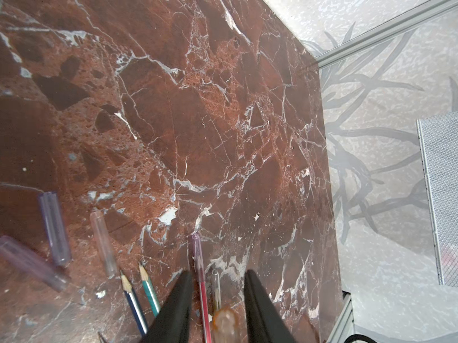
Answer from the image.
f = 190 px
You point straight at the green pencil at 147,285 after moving 6.2 cm to the left and 7.3 cm down.
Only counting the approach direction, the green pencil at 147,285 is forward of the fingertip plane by 4.7 cm.
